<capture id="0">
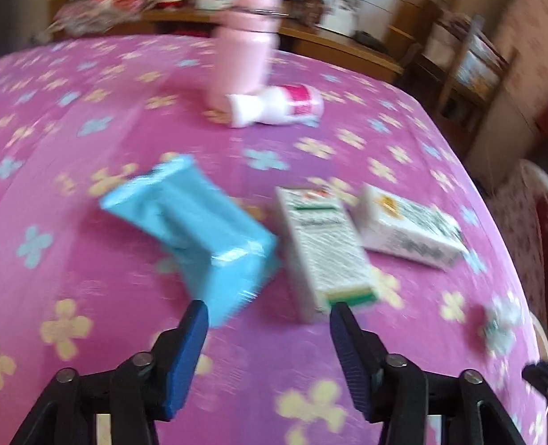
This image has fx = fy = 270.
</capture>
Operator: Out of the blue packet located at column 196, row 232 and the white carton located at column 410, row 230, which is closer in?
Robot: The blue packet.
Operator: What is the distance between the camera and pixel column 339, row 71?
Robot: Approximately 56.6 cm.
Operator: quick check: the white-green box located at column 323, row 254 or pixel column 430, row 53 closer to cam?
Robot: The white-green box located at column 323, row 254.
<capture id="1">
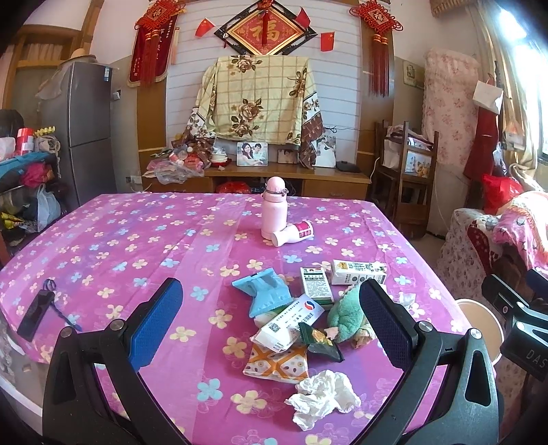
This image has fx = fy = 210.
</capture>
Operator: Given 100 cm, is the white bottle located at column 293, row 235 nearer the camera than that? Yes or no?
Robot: Yes.
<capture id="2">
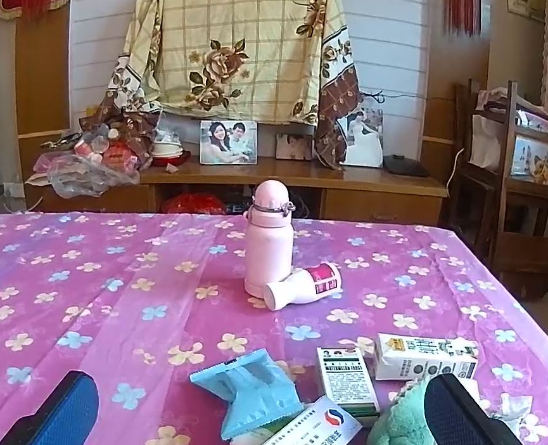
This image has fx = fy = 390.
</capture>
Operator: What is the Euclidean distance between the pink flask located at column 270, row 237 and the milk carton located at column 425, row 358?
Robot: Approximately 25.8 cm.
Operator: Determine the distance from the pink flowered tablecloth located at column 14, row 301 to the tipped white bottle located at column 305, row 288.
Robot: Approximately 45.2 cm.
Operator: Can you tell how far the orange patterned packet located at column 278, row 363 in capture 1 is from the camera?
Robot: Approximately 22.8 cm.
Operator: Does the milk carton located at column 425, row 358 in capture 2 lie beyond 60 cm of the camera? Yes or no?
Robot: No.
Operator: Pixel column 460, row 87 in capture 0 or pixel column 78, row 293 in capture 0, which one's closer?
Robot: Pixel column 78, row 293 in capture 0.
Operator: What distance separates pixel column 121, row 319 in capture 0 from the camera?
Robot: Approximately 14.6 cm.
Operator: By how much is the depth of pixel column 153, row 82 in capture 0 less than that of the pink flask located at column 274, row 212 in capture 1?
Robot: 19.6 cm.
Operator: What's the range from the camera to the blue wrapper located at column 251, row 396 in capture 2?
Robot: Approximately 30.7 cm.
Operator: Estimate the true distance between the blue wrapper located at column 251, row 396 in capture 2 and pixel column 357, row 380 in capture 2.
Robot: Approximately 11.7 cm.
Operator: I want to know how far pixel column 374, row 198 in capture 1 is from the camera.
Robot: Approximately 176.9 cm.
